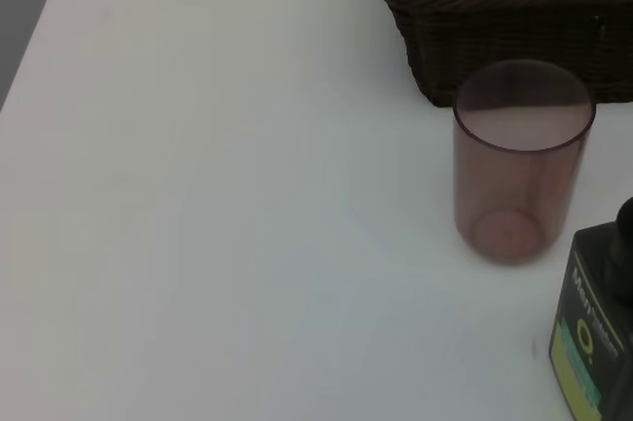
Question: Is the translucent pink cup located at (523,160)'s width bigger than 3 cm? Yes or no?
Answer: Yes.

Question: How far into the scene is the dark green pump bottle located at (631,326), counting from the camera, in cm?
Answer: 27.0 cm.

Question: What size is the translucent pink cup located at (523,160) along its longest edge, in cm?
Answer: 10.6 cm.

